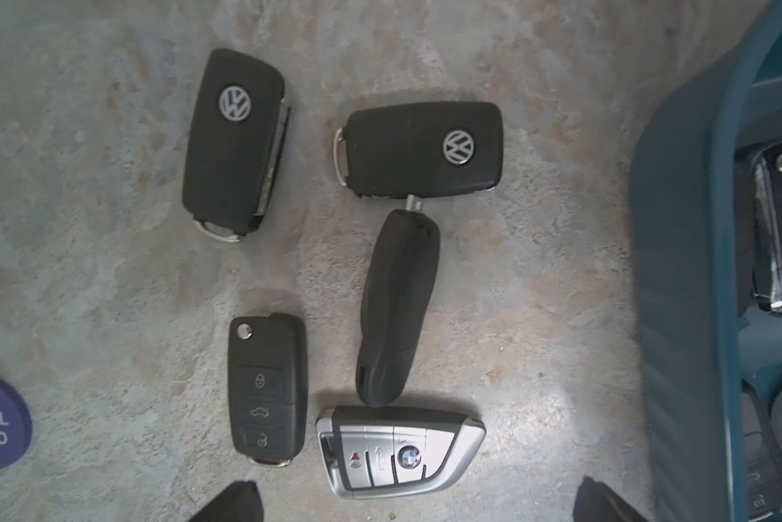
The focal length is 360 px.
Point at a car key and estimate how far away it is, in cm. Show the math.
Location: (392, 450)
Endpoints: (321, 452), (476, 452)
Span in the image = 476 − 321 = 155 px
Real span ≈ 6.9 cm
Distance = focal length × real span / span in the image = 360 × 6.9 / 155 = 16.0 cm
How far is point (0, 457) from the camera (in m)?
0.175
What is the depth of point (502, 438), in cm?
17.3
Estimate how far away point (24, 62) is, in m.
0.149
